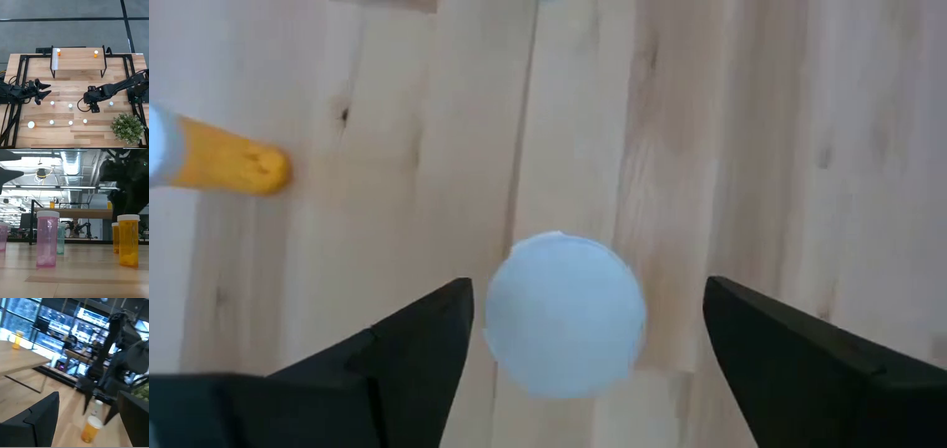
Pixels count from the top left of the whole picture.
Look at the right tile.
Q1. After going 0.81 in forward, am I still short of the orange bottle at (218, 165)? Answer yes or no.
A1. Yes.

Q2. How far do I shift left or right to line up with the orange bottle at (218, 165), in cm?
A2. Measured left/right from the fingertips, the orange bottle at (218, 165) sits 12.3 cm to the left.

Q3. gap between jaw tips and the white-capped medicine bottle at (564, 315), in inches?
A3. Distance from the claw tips to the white-capped medicine bottle at (564, 315) is estimated at 0.4 in.

